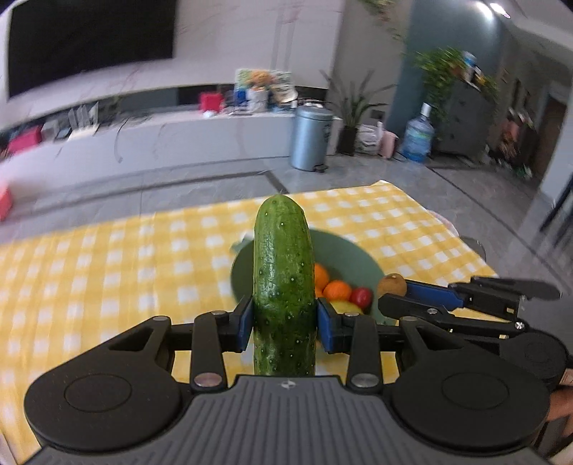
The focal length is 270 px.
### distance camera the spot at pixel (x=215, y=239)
17.4 in

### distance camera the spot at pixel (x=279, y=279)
5.1 in

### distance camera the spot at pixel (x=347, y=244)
14.9 in

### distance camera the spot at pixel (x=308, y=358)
4.7 in

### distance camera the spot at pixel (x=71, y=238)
15.1 in

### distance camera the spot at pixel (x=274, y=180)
61.1 in

